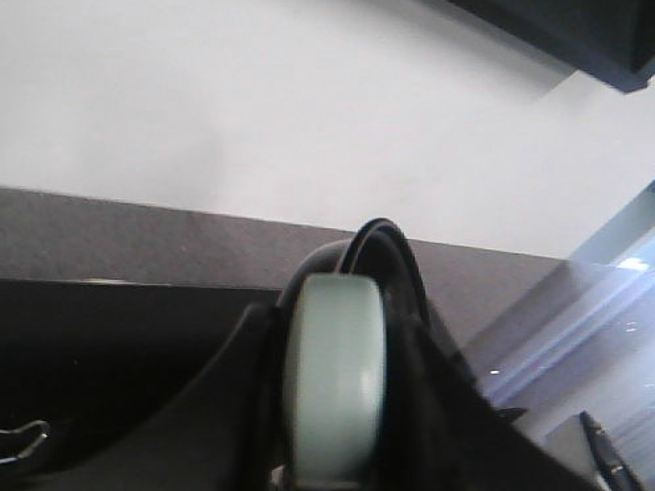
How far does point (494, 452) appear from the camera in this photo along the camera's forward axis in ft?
0.24

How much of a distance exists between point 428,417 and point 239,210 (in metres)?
0.61

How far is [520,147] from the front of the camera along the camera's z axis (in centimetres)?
79.6

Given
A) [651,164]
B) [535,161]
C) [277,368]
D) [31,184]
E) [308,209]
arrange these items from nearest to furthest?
[277,368]
[31,184]
[308,209]
[535,161]
[651,164]

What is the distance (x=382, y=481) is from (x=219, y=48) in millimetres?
462

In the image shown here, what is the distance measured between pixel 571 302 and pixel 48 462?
2.865ft

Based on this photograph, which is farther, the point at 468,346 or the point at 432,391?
the point at 468,346

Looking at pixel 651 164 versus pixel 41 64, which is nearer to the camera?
pixel 41 64

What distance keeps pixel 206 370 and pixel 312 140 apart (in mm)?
554

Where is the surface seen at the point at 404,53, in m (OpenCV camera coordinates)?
(0.072, -0.178, 0.590)

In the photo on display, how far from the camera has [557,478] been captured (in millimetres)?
70

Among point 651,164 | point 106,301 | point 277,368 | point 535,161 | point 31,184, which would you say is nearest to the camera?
point 277,368

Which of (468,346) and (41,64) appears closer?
(41,64)

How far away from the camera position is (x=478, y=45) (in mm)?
621

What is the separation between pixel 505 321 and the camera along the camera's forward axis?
883 millimetres

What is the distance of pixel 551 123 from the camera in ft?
2.56

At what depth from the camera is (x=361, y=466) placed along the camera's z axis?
0.324 feet

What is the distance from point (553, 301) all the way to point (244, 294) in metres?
0.60

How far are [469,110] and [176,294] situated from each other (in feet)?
1.20

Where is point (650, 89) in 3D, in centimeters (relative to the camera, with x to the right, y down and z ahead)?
(41.0, -19.9, 81.2)

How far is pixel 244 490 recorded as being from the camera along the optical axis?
78 millimetres

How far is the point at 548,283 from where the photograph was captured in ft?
3.50

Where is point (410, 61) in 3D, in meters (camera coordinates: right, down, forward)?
(0.078, -0.174, 0.601)
